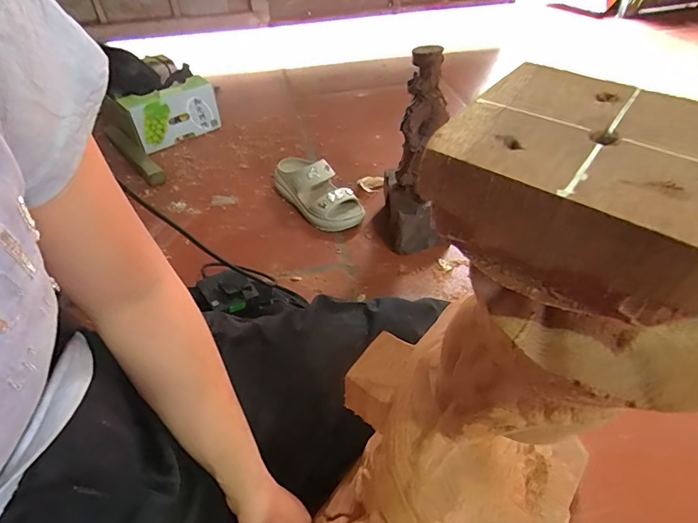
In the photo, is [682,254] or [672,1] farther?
[672,1]

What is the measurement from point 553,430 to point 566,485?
0.439 m

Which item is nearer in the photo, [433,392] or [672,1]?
[433,392]

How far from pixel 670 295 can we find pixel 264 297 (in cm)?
62.3

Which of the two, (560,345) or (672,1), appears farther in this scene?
(672,1)

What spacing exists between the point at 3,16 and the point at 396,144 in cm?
100.3

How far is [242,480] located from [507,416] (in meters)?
0.318

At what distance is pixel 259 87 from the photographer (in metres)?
1.450

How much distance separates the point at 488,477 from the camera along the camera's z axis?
21.2 cm

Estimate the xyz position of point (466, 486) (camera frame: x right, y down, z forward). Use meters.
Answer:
(0.055, 0.106, 0.201)

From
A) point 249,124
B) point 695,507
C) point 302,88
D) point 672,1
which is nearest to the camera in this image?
point 695,507

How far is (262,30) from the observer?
5.178ft

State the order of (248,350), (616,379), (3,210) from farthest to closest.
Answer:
(248,350), (3,210), (616,379)

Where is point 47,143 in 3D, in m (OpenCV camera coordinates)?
(-0.156, -0.061, 0.222)

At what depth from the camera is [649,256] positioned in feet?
0.321

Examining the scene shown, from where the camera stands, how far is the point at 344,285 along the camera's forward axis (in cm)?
79.4

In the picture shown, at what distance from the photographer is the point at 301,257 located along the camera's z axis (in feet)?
2.815

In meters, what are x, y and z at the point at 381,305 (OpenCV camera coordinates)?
(0.040, 0.055, 0.527)

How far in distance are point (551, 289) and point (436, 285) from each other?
683 millimetres

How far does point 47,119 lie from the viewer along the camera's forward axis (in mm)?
219

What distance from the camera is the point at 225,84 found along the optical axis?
145.9 centimetres

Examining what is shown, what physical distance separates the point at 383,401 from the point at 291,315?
0.961 feet

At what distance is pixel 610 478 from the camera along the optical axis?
53.3 centimetres
